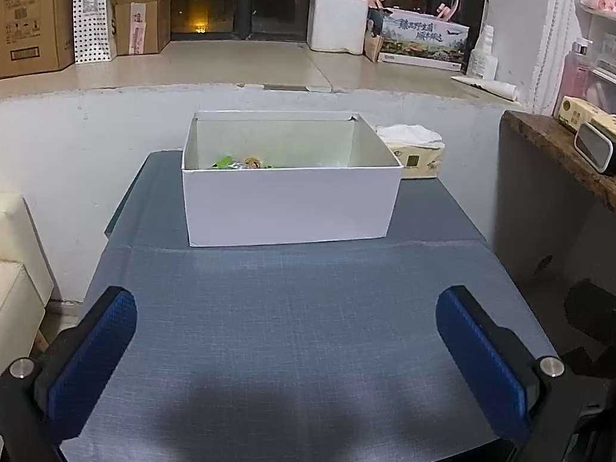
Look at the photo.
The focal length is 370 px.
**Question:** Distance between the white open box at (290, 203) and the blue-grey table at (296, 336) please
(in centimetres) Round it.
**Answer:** 17 centimetres.

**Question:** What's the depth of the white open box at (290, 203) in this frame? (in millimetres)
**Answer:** 466 millimetres.

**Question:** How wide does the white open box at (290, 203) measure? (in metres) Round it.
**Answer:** 0.28 metres.

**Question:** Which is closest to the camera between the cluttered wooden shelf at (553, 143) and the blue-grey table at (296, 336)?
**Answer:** The blue-grey table.

